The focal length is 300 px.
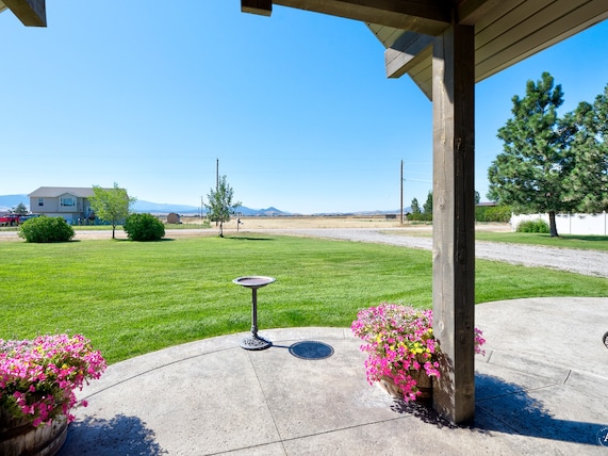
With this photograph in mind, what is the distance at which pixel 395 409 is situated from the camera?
7.78 ft

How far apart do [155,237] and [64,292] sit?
13.2 meters

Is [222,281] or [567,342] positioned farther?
[222,281]

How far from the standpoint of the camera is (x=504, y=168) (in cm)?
2069

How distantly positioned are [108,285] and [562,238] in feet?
81.8

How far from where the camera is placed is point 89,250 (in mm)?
12583

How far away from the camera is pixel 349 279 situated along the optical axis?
24.9 ft

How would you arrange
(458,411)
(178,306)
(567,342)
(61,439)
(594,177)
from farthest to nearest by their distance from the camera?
1. (594,177)
2. (178,306)
3. (567,342)
4. (458,411)
5. (61,439)

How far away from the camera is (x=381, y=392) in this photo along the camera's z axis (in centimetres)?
261

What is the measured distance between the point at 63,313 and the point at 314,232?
22.6 meters

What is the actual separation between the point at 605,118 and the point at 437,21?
2224 centimetres

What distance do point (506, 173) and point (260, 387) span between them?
2267cm

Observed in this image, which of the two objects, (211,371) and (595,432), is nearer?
(595,432)

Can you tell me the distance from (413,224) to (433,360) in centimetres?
4459

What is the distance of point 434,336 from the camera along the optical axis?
7.72 feet

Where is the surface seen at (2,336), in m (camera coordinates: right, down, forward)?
(-3.91, 1.40, 3.77)

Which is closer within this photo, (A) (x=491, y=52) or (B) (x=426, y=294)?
(A) (x=491, y=52)

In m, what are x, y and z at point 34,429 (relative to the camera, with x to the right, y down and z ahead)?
(-1.54, 1.15, 1.67)

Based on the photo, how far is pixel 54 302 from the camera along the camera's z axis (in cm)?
537

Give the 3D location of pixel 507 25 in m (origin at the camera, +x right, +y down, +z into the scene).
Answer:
(1.53, -1.54, 2.38)

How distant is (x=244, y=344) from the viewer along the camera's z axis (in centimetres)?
349

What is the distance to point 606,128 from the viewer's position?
57.3 feet

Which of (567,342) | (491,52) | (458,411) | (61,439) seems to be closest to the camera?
(61,439)
